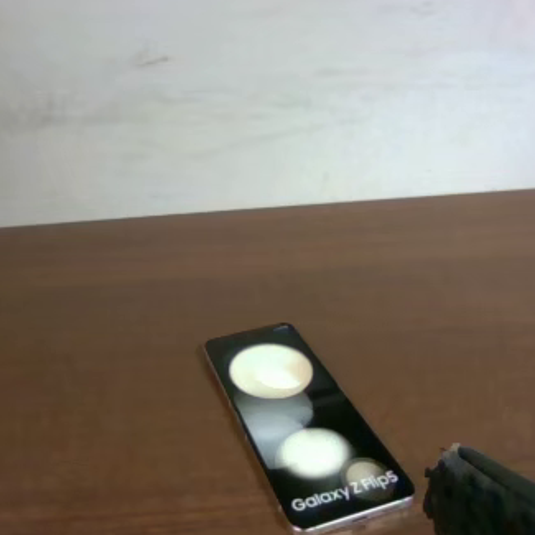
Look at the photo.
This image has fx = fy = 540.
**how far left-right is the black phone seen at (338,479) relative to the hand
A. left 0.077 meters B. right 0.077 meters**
B

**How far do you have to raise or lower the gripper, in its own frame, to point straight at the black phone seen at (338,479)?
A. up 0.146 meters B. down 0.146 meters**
B

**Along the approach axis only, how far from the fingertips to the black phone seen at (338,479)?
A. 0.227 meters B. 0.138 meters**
B

